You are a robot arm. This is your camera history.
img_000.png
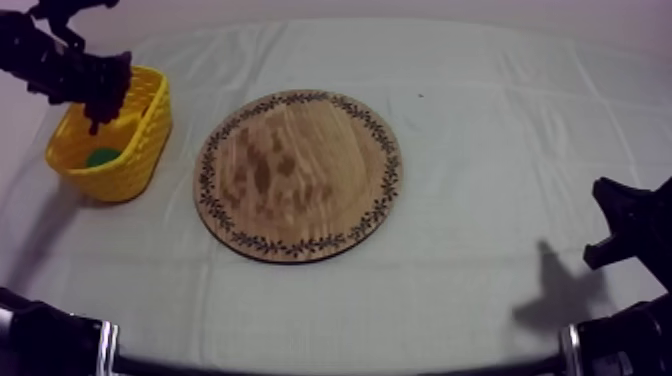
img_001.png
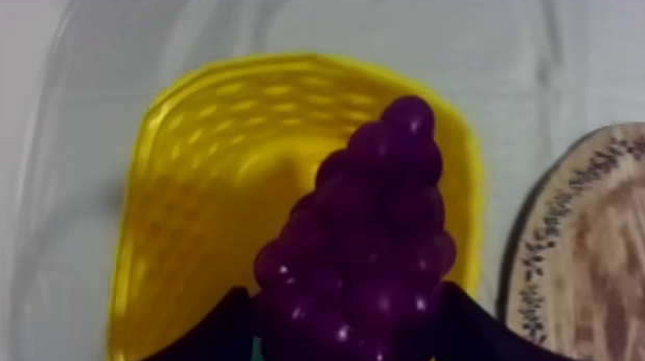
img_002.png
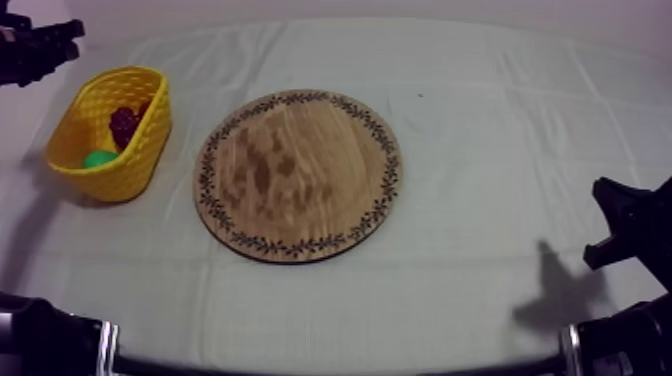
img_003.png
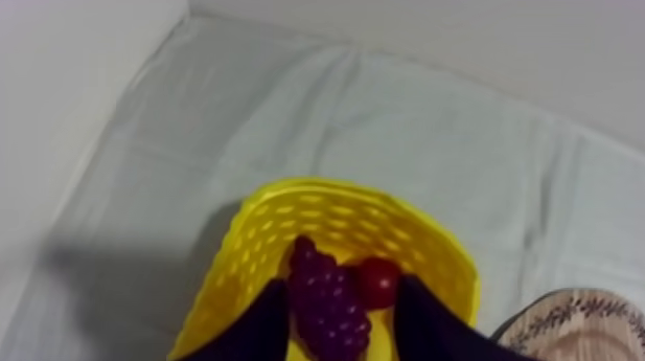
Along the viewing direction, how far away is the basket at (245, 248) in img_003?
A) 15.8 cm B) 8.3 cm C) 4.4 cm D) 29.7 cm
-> D
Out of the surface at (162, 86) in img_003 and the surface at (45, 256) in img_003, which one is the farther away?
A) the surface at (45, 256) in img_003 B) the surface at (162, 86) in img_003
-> B
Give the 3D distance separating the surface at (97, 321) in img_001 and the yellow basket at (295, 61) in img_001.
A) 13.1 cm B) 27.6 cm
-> B
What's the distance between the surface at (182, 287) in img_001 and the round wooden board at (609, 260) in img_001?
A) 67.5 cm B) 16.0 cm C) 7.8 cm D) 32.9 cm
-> D
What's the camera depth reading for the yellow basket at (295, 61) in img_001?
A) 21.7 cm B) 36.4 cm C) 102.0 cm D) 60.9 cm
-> A
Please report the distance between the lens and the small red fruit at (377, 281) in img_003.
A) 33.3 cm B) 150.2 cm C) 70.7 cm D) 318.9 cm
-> A
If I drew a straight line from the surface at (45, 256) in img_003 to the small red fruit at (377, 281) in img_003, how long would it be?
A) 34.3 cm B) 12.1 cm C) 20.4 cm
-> A
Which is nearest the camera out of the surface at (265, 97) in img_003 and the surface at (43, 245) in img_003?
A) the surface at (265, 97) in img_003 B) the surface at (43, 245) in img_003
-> B
